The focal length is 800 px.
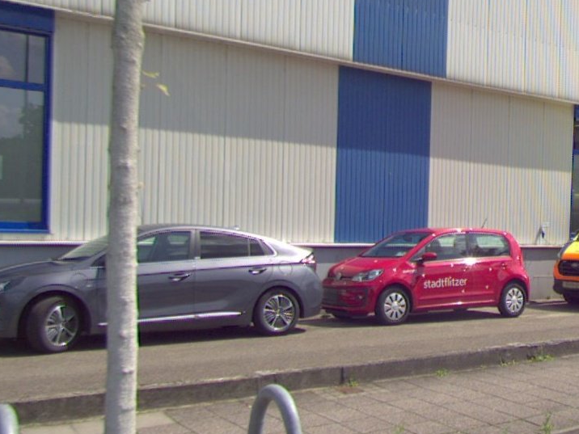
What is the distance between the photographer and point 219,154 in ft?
42.4

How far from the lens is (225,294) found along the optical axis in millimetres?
10599

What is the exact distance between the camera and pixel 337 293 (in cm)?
1234

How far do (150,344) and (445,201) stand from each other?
266 inches

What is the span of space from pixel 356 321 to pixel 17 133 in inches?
206

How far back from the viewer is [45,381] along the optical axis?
7901 mm

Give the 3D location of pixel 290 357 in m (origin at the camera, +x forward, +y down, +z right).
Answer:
(8.99, 1.48, 0.04)

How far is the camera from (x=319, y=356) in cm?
899

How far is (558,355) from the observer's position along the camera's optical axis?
25.8 ft

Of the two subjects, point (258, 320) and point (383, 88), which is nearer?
point (258, 320)

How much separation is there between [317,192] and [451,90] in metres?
3.45

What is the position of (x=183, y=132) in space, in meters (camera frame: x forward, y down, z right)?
(12.63, -1.22, -1.49)

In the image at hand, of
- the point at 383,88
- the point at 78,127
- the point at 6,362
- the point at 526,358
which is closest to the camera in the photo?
the point at 526,358

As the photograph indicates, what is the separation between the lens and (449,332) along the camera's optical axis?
10.9m

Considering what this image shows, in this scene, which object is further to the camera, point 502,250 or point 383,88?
point 383,88

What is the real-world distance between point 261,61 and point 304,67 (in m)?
0.76

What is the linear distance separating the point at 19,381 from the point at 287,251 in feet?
13.5

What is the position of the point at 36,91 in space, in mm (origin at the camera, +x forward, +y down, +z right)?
(11810, -1604, -3256)

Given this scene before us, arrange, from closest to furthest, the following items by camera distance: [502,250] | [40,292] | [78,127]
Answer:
[40,292]
[78,127]
[502,250]

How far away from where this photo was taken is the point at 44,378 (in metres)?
7.97

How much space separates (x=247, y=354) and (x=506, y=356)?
9.88 feet

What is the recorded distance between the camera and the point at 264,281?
1081 centimetres

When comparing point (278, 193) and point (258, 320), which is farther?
point (278, 193)
